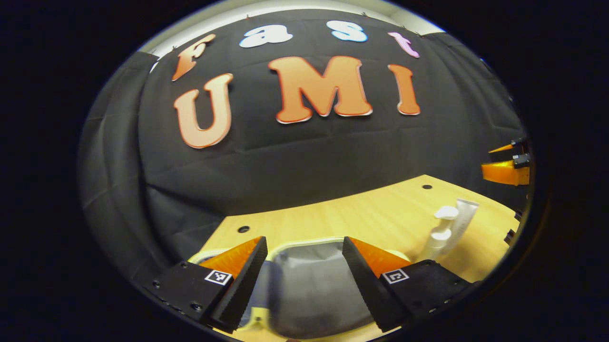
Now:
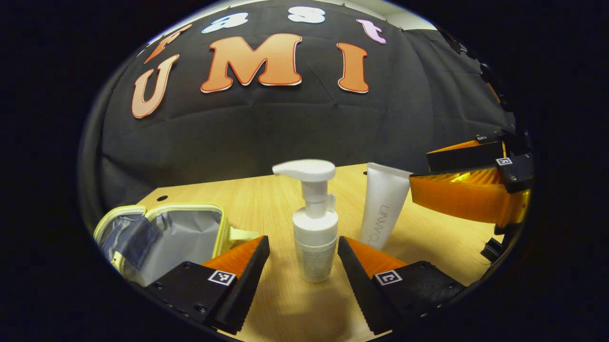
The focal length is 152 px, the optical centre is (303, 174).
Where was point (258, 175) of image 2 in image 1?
[334, 197]
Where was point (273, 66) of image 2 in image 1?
[346, 95]
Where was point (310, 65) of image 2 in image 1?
[373, 91]
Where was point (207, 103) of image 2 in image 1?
[285, 134]
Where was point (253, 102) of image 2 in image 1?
[332, 133]
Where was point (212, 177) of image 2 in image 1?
[294, 203]
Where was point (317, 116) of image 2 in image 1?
[386, 141]
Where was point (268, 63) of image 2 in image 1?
[340, 92]
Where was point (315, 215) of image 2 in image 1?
[442, 237]
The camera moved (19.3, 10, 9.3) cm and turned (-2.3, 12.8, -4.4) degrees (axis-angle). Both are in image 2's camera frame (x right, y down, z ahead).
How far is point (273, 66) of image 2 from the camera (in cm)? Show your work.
Same point in image 1: (346, 95)
Lens distortion: too large to triangulate
Estimated depth ≈ 43.4 cm
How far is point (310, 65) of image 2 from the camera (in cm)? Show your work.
Same point in image 1: (373, 91)
Lens distortion: too large to triangulate
Estimated depth ≈ 47.0 cm
